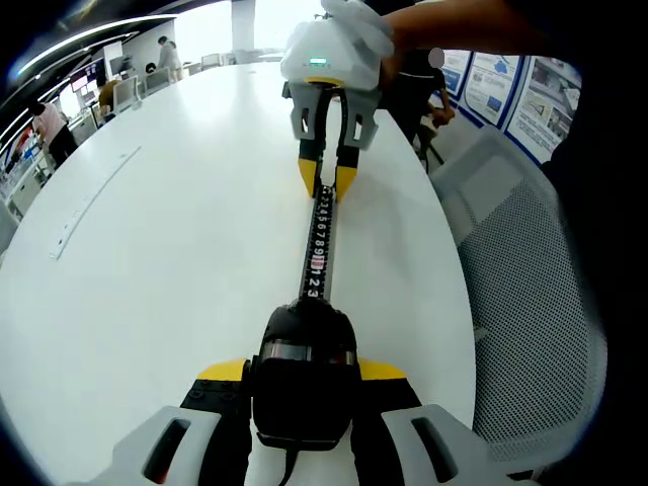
Operator: Is the spot at <178, 381> nearer to the camera than the black tape measure at <304, 340>, or the other way round?
Robot: The black tape measure at <304, 340>
Operator: Which one is more in the foreground, the spot at <267, 200> or the spot at <274, 115>?
Robot: The spot at <267, 200>
Operator: 0.09 m — is the spot at <469, 378> closer than that to the camera? True or false?
Robot: False
Operator: Estimate the real-world distance between the black tape measure at <304, 340> and the spot at <178, 381>. Use meters.
Robot: 0.131 m
Operator: Camera-wise, the spot at <169, 239> or the spot at <144, 155>, which is closer?
Robot: The spot at <169, 239>
Operator: How far is the spot at <372, 341> from where the picture was taken in meters?
Robot: 0.162 m
Operator: Let me check the distance from the spot at <144, 155> to the spot at <372, 341>. Use meters.
Robot: 0.482 m
